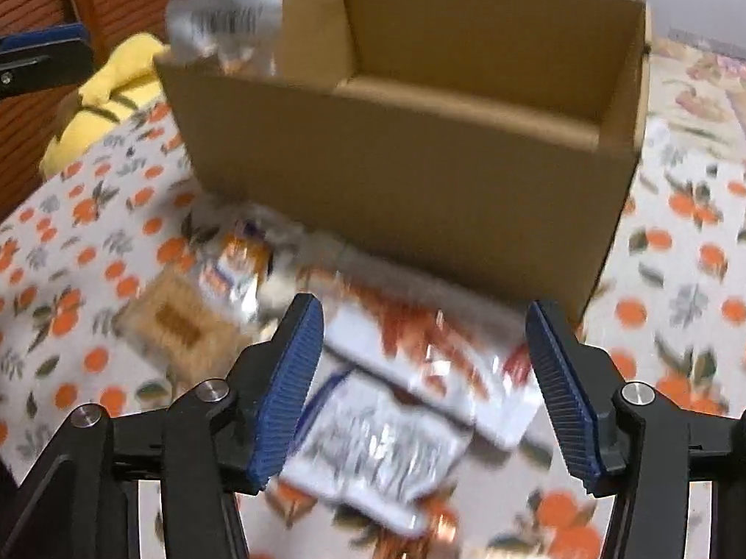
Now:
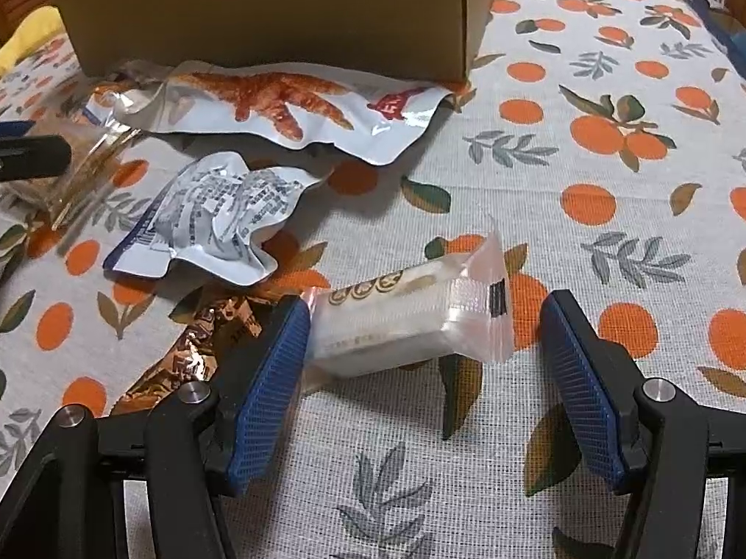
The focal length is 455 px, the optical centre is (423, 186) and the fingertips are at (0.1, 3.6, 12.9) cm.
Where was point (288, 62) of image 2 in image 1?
[426, 275]
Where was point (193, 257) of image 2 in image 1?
[359, 496]
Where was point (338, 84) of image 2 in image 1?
[476, 332]
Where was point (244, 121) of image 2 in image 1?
[392, 358]
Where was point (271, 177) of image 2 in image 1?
[419, 430]
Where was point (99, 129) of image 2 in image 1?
[235, 297]
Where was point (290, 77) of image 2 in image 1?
[436, 318]
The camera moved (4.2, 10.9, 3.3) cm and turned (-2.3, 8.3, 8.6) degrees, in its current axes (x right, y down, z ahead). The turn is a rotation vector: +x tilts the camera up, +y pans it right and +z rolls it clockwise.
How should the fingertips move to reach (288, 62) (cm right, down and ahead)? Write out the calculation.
Match in image 1: (426, 275)
Lens distortion: small
With the camera's turn undone = (426, 275) rotated by (2.3, -8.3, -8.6) degrees = (372, 260)
Disparity in y = 260 - 62 = 198 px
Pixels from centre = 260 - 186 = 74 px
Depth = (focal length * move down - pixels from centre * move ahead) / disparity = (455 * 10.9 - 74 * 3.3) / 198 = (4959.5 - 244.2) / 198 = 4715.3 / 198 = 23.8 cm
Right of the camera ≈ -7.6 cm
Down from the camera ≈ -6.9 cm
From the fingertips = (right, down, depth) - fingertips = (-7.6, -6.9, 23.8) - (0.1, 3.6, 12.9) = (-7.7, -10.5, 10.9) cm
Would closing now pinch that exact spot? no
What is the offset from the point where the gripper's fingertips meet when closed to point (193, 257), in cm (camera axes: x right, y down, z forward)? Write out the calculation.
Match in image 1: (359, 496)
Lens distortion: too large to triangulate
Estimated depth ≈ 12.9 cm
Right of the camera ≈ -7.3 cm
Down from the camera ≈ 2.2 cm
From the fingertips = (right, down, depth) - fingertips = (-7.3, 2.2, 12.9) - (0.1, 3.6, 12.9) = (-7.4, -1.4, 0.0) cm
Would closing now pinch that exact spot? no
